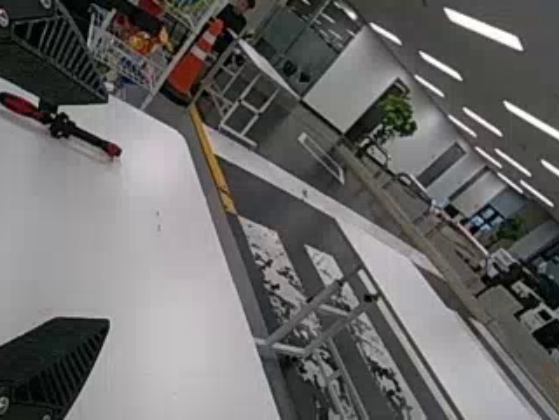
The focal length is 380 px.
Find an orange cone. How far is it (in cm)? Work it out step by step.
Pixel: (187, 70)
Endpoints: (177, 93), (207, 30)
Apparent size = √((207 - 177)² + (93 - 30)²) = 70 px
Actual size ≈ 59.9 cm
Depth = focal length · actual size / apparent size = 380 · 59.9 / 70 = 325.2 cm
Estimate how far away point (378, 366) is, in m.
2.435
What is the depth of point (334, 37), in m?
7.226
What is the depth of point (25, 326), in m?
0.371
